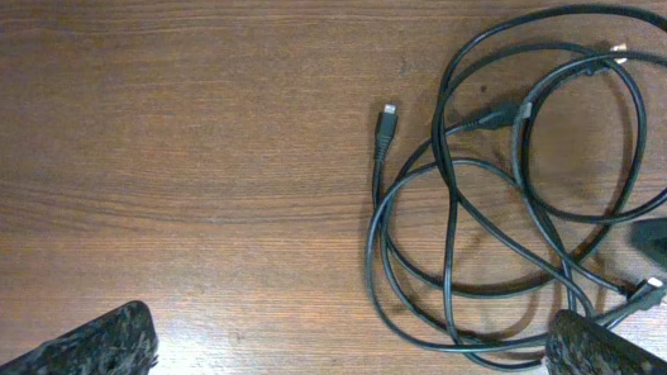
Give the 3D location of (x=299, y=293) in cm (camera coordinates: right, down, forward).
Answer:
(-2.8, 8.8, 34.4)

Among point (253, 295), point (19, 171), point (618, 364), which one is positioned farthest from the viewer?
point (19, 171)

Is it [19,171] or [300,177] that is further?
[19,171]

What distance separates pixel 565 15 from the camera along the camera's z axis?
0.311 metres

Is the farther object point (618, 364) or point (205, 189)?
point (205, 189)

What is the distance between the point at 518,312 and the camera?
0.320 meters

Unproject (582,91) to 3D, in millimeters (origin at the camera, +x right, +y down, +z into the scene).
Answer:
(197, -76, 311)

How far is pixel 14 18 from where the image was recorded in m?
0.374

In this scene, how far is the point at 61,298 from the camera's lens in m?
0.373

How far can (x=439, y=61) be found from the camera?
0.325 meters

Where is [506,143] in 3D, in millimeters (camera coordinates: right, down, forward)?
(138, -35, 319)

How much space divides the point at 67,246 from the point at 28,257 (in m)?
0.038

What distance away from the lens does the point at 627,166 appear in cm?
30.7

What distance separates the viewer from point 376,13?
1.087 feet

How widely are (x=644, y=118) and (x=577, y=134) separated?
1.95 inches

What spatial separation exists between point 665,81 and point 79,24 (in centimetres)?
48.8

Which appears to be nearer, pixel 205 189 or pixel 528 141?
pixel 528 141

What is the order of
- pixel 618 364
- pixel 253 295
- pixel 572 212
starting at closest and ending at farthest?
pixel 618 364 → pixel 572 212 → pixel 253 295

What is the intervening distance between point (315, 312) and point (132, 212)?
0.179 meters

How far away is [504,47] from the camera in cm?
31.8

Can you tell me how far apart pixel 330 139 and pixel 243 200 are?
0.089 metres

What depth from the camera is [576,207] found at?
0.313 meters

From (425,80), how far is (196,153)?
0.656ft
